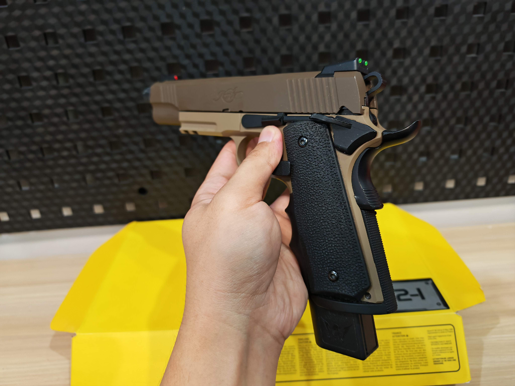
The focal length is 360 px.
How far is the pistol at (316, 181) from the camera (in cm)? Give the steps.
Opposite edges: (162, 82), (365, 359)
Real size ≈ 25.0 cm
Size in pixels = √((365 - 162)² + (359 - 82)²) = 343 px
Depth = focal length · real size / size in pixels = 360 · 25.0 / 343 = 26.2 cm
